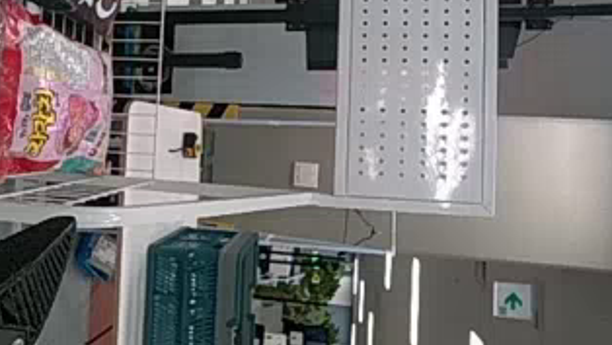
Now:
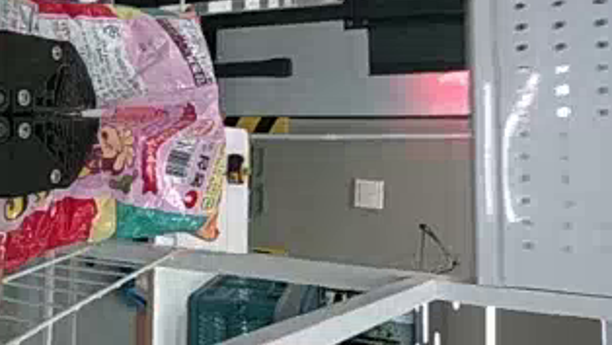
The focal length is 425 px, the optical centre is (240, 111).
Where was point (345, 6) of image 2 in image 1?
[287, 11]
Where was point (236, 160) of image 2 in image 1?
[191, 138]
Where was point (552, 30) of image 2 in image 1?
[380, 50]
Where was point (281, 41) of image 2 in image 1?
[233, 38]
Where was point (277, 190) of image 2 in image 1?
[226, 170]
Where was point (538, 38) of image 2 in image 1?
[373, 54]
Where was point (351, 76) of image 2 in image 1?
[292, 71]
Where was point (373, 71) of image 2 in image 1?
[310, 67]
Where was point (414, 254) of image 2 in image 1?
[341, 226]
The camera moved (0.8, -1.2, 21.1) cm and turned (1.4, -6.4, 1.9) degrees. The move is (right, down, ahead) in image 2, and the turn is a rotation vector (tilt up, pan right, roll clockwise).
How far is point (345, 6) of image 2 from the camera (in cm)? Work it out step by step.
Same point in image 1: (287, 11)
Lens distortion: small
With the camera's turn undone = (287, 11) rotated by (-1.4, 6.4, -1.9) degrees = (332, 18)
Shift in x = 332 − 345 = -13 px
Pixels from centre = 332 − 240 = 92 px
Depth = (focal length × move right − pixels from centre × move ahead) ÷ shift = (425 × 0.8 − 92 × 21.1) ÷ (-13) = (340 − 1941.2) ÷ (-13) = -1601.2 ÷ (-13) = 123.2 cm
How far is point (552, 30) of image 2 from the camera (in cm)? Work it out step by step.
Same point in image 1: (380, 50)
Lens distortion: small
With the camera's turn undone = (380, 50) rotated by (-1.4, 6.4, -1.9) degrees = (432, 53)
Shift in x = 432 − 552 = -120 px
Pixels from centre = 432 − 240 = 192 px
Depth = (focal length × move right − pixels from centre × move ahead) ÷ shift = (425 × 0.8 − 192 × 21.1) ÷ (-120) = (340 − 4051.2) ÷ (-120) = -3711.2 ÷ (-120) = 30.9 cm
